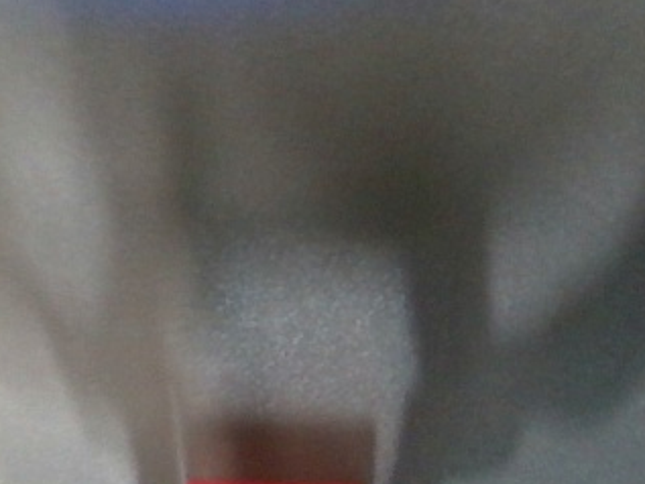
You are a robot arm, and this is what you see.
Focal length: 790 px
> is the surface at (298,450) nearer to camera compared to the surface at (261,243)
Reply YES or NO.
NO
> What's the distance from my viewpoint to the surface at (377,269)?
Close to 123 millimetres.
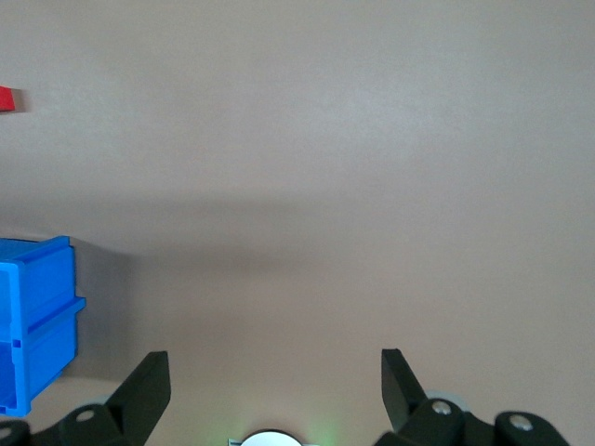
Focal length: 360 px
> is the surface at (36,272) nearer to camera compared to the surface at (105,372)
Reply YES or NO.
YES
> What's the distance from my viewpoint to the surface at (59,335)?
Close to 619 millimetres.
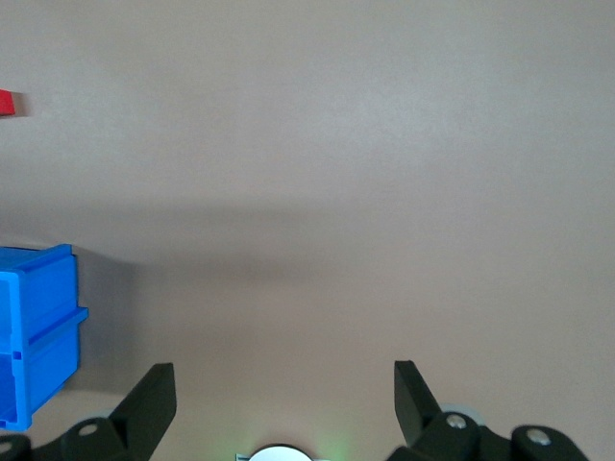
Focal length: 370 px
> What's the distance from my viewpoint to the surface at (558,218)?
Close to 590 millimetres.
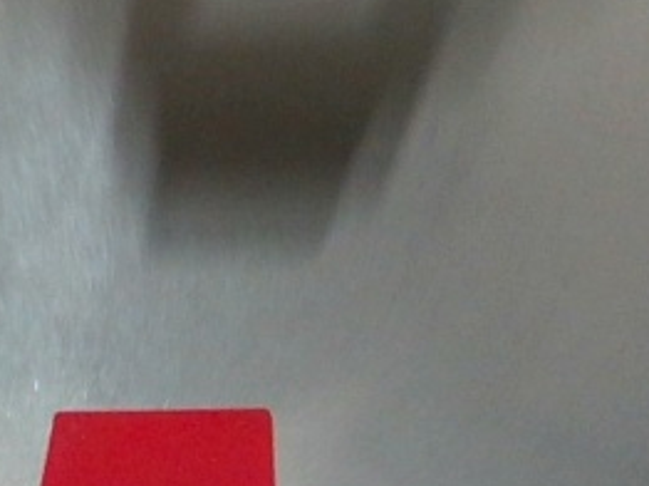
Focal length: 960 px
> What's the distance from my viewpoint to the surface at (511,455)?
Close to 240 millimetres.
